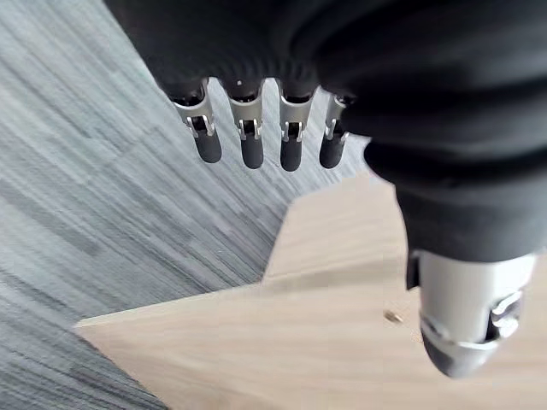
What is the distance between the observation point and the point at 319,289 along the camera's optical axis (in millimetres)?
146

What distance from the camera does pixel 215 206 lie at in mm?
860

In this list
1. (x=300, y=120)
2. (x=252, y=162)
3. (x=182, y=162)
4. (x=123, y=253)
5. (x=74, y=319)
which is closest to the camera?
(x=300, y=120)

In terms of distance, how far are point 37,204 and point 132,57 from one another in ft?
1.746

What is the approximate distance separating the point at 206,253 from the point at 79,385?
0.390m

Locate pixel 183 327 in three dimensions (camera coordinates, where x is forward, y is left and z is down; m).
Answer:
(0.264, 0.100, 0.117)

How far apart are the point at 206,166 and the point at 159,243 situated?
315mm

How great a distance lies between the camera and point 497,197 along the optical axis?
0.039 meters

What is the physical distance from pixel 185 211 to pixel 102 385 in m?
0.436

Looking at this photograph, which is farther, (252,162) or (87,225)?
(87,225)

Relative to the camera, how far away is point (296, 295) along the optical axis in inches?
6.19

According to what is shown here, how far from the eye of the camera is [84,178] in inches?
23.33

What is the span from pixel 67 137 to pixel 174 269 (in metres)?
0.394

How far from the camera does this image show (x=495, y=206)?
0.130 feet

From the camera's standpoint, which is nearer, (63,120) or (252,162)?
(252,162)

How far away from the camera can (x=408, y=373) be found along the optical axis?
15.7 cm

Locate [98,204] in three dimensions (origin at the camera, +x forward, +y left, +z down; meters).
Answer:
(0.599, 0.422, -0.018)

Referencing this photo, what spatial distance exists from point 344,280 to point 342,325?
0.120 feet

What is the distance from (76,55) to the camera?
66.1 centimetres

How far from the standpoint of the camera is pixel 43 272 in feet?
1.611

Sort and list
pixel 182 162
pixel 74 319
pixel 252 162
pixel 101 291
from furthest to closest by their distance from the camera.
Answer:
pixel 182 162
pixel 101 291
pixel 74 319
pixel 252 162

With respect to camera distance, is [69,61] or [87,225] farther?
[69,61]

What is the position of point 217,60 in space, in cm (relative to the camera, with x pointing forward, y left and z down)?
(6.3, 1.5, -3.7)
